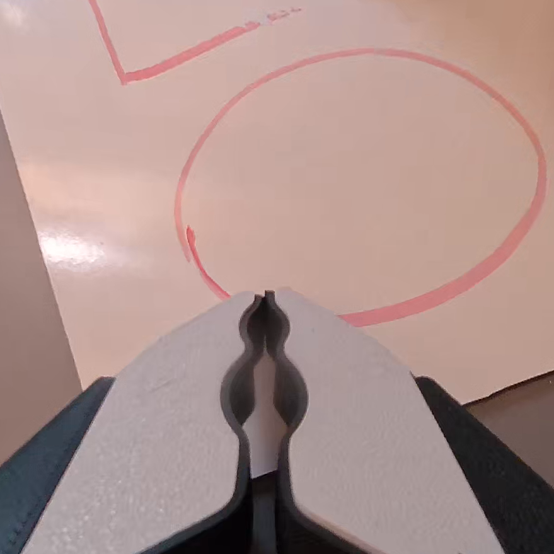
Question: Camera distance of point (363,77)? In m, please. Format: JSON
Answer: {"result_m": 0.163}

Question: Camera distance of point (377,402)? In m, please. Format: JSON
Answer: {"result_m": 0.088}

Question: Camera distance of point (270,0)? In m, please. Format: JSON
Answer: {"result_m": 0.172}

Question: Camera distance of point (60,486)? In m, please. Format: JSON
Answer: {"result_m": 0.071}

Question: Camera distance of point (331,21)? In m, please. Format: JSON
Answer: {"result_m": 0.169}

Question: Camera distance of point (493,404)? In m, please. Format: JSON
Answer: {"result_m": 0.138}

